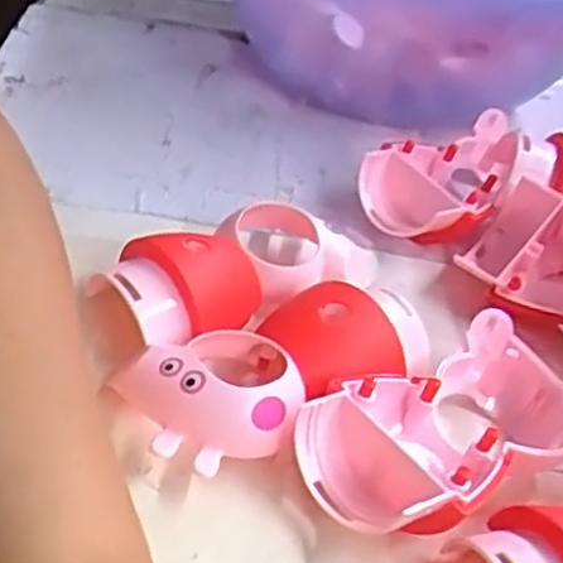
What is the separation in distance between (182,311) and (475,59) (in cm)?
22.9

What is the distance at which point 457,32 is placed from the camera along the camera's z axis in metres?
0.404

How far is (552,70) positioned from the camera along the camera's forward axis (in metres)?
0.449

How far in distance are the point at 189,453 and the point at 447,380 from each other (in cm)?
9.5

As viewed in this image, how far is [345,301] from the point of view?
0.279 metres

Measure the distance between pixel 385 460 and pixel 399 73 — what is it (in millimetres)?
267

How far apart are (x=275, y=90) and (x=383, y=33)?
71 millimetres

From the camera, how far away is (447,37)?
412mm

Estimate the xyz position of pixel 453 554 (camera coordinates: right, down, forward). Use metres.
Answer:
(0.049, 0.080, 0.241)

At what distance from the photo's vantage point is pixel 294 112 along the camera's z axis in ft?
1.500

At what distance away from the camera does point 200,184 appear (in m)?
0.386

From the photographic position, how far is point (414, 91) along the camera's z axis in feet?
1.533

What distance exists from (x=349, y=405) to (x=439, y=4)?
0.211 m

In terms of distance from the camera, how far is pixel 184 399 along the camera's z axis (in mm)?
242

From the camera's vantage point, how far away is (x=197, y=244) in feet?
0.945

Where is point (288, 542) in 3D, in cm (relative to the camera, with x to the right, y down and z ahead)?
(0.2, 7.7, 23.6)

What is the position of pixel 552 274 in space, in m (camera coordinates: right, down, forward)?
(0.106, -0.001, 0.354)
